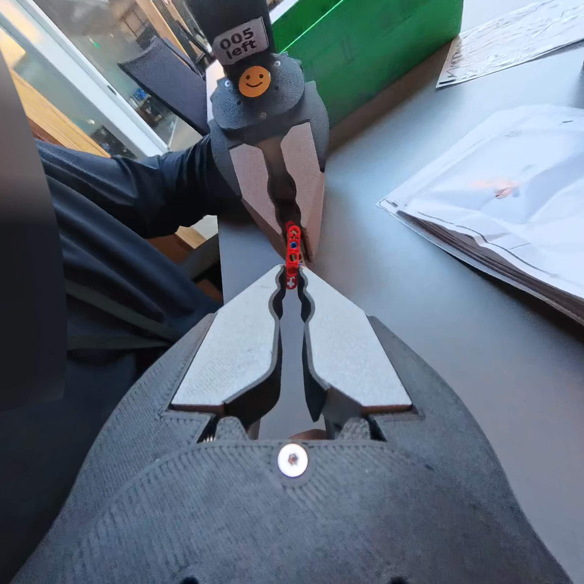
What's the z-distance of the point at (x=451, y=172) from the camera? A rough figure will do. Don't use digits.
Answer:
eight inches
For this image, is the point at (x=561, y=70) less than 5 inches away from the camera? (yes/no)
Answer:
no
Of the point at (x=221, y=312) and the point at (x=487, y=357), is the latter farther from the camera? (yes/no)
Answer:
yes
closer to camera: the point at (x=565, y=67) or the point at (x=450, y=20)?
Answer:
the point at (x=565, y=67)
What's the z-distance of the point at (x=401, y=53) from the camera? A rough figure will do. Don't use digits.
Answer:
twelve inches
What is the distance between the point at (x=565, y=67) and the point at (x=221, y=312), measured point to point? A rough figure will do. Don't use digits.
Answer:
thirteen inches
